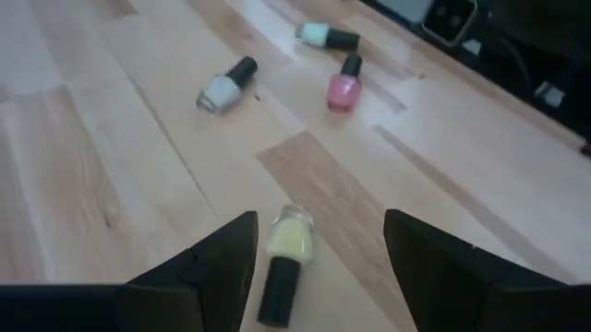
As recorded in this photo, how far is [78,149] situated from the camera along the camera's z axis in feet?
0.67

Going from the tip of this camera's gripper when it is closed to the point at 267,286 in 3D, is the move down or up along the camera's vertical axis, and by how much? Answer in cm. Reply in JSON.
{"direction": "down", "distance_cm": 4.1}

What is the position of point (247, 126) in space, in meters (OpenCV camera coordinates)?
(-0.038, -0.032, 0.228)

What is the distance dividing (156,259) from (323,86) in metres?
0.19

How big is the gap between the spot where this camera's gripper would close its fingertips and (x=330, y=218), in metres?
0.08

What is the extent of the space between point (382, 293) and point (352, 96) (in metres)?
0.15

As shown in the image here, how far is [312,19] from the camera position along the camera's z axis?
1.085 feet

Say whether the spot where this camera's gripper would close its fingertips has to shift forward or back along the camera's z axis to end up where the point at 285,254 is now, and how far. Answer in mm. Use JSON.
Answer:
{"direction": "forward", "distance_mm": 48}

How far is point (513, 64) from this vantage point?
11.00 inches

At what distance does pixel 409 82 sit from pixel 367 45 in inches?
2.58

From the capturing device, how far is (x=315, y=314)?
0.505ft

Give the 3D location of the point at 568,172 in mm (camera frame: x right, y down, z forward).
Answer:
(206, 3, 225)

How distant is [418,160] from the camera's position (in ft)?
0.72

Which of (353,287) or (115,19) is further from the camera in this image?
(115,19)

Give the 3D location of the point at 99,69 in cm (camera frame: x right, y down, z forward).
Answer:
(-17.1, -8.6, 25.6)

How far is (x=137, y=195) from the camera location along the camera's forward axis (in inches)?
7.36

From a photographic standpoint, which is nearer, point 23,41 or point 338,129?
point 338,129

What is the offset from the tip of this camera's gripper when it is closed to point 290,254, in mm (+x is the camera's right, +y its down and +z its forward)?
(-14, 26, 48)

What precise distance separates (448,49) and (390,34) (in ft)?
0.20

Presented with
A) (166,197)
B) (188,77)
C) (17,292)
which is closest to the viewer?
(17,292)

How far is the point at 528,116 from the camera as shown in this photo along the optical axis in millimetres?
261

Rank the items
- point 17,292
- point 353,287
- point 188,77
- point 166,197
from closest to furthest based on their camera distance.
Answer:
1. point 17,292
2. point 353,287
3. point 166,197
4. point 188,77

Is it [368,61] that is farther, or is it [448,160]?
[368,61]

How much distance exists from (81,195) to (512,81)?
0.36m

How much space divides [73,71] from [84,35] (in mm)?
57

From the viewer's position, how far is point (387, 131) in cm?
23.6

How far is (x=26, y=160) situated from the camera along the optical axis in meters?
0.20
